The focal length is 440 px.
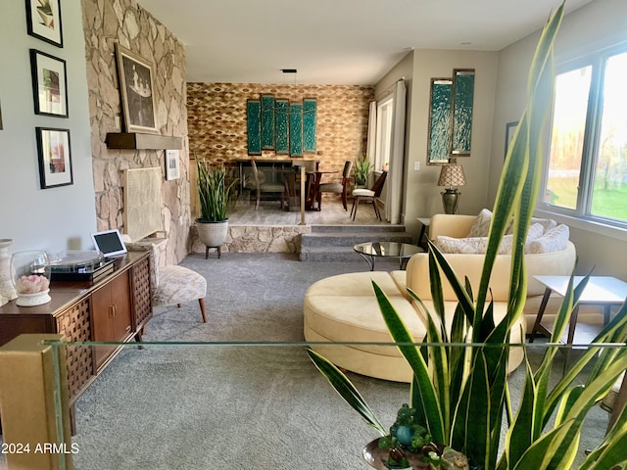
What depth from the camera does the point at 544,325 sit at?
2992 mm

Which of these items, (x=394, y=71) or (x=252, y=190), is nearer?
(x=394, y=71)

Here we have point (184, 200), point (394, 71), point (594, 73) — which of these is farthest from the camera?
point (394, 71)

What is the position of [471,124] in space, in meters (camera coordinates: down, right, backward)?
(-1.47, 2.11, -5.84)

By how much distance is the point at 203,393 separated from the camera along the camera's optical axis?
2.33 metres

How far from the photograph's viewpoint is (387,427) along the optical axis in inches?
53.1

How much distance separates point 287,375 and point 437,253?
1.42 metres

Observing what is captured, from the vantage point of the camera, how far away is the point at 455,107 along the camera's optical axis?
19.0 ft

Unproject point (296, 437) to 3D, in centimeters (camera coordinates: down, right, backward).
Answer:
(93, -8, -201)

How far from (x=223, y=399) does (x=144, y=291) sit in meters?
1.15

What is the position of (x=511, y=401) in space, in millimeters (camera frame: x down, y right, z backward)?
(415, 493, -1086)

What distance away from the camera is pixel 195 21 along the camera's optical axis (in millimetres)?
4629

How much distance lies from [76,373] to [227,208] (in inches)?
244

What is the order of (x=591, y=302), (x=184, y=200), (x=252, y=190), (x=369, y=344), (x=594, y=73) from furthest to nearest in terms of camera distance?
(x=252, y=190) → (x=184, y=200) → (x=594, y=73) → (x=591, y=302) → (x=369, y=344)

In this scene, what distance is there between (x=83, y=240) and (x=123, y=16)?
6.76 ft

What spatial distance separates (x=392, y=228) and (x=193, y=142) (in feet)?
17.1

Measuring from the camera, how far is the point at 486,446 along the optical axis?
0.90 meters

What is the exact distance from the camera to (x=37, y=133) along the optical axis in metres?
2.43

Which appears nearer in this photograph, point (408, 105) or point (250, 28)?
point (250, 28)

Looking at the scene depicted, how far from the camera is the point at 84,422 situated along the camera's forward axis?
2.16 m

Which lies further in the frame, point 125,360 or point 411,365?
point 125,360

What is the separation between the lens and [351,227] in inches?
250

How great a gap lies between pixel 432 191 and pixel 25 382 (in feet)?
18.8
